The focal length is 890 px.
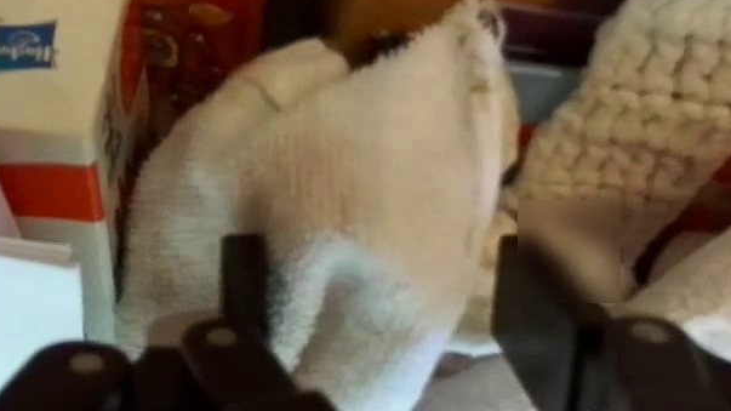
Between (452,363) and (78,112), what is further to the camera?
(452,363)

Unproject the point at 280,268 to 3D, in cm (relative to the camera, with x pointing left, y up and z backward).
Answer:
(1.5, -1.1, -15.1)

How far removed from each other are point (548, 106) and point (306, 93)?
0.066 m

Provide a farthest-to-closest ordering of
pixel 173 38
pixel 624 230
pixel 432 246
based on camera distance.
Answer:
pixel 624 230 → pixel 173 38 → pixel 432 246

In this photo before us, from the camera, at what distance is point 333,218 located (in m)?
0.145

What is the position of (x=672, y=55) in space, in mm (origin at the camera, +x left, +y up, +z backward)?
(-60, 30, -187)

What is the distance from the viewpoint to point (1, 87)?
0.149 meters

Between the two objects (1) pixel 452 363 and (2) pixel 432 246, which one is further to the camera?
(1) pixel 452 363

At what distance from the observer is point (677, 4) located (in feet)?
0.577

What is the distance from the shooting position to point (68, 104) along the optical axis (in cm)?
15.0

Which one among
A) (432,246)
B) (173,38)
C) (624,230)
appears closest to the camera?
(432,246)

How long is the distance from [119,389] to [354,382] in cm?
5.7

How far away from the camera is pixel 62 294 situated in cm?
16.0

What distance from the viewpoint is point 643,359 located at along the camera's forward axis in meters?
0.125

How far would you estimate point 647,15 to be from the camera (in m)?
0.179

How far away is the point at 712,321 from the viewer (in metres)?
0.177

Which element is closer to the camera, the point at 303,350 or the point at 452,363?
the point at 303,350

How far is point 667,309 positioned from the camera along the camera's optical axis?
7.04 inches

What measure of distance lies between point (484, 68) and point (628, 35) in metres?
0.049

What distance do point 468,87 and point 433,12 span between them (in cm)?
4.4

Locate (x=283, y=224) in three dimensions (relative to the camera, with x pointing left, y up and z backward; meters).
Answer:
(0.014, -0.003, -0.150)

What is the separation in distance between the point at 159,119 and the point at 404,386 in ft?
0.309
